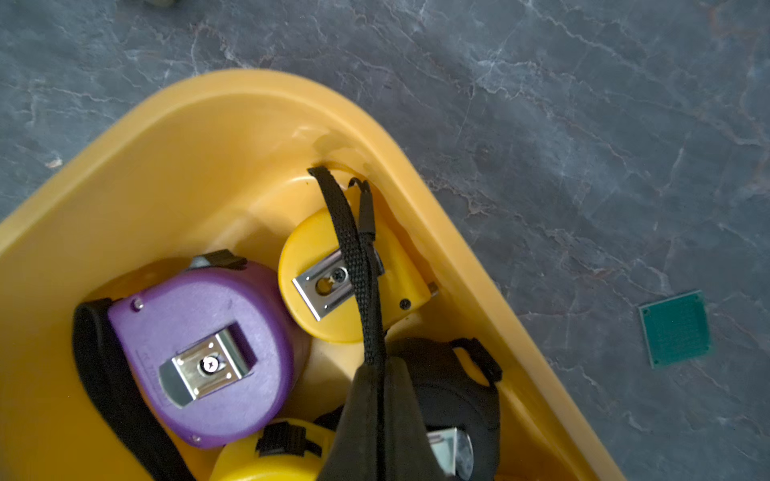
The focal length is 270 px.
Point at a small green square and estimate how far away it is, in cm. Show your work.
Location: (675, 323)
Endpoints: (670, 298), (683, 360)
Span in the image = √((683 - 670)² + (360 - 298)²) = 63 px
True span ≈ 3.0 cm
Distance = focal length · true span / span in the image = 270 · 3.0 / 63 = 12.9 cm
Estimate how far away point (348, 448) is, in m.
0.063
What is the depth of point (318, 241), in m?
0.109
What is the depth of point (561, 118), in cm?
12.9
